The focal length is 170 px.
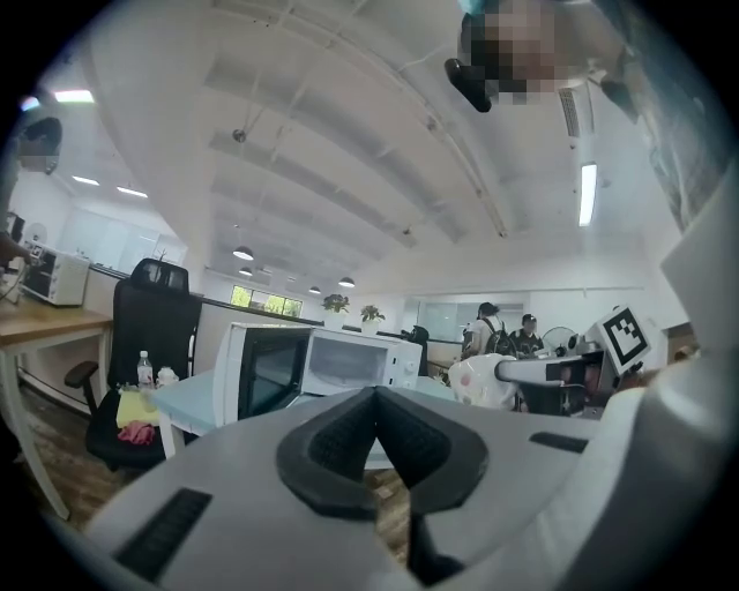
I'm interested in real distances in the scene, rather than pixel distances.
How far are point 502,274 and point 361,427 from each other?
4.237 m

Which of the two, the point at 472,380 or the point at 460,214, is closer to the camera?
the point at 472,380

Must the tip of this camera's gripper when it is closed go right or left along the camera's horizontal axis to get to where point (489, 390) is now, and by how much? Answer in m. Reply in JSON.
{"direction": "right", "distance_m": 0.151}

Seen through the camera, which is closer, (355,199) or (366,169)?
(366,169)

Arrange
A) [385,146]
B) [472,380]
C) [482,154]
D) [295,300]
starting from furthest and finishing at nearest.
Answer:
[295,300], [385,146], [482,154], [472,380]

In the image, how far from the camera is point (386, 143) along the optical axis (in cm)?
208.0

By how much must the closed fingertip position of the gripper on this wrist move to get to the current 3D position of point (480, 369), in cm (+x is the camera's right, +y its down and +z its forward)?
(14.7, 5.1, 10.2)

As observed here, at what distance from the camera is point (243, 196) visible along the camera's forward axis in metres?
3.203

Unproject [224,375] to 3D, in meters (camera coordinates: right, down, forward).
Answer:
(-0.240, 0.129, 0.220)

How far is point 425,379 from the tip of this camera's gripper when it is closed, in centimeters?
118.2

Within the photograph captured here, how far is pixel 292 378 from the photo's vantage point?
500 millimetres

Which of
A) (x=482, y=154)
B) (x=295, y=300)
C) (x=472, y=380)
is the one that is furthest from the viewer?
(x=295, y=300)

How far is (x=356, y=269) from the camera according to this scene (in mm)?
6068

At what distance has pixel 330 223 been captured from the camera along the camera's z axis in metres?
4.181

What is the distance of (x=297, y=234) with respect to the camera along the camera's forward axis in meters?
4.521

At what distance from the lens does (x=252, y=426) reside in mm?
51

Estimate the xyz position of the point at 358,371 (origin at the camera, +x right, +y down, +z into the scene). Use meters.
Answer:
(-0.057, 0.325, 0.722)

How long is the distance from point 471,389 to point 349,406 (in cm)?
22.0

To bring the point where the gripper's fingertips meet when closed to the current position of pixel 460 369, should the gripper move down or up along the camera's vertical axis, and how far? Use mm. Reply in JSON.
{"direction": "down", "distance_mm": 61}

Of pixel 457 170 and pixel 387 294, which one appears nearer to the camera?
pixel 457 170

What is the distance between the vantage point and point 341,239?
4.715 metres

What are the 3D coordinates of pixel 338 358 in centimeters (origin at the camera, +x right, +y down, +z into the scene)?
(-14.3, 27.2, 73.4)

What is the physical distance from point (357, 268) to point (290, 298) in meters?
2.629

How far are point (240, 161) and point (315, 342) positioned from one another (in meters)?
3.989

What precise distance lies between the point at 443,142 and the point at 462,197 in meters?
1.312

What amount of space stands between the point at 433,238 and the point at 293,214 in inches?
139.60

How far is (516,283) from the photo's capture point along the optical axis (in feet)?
9.795
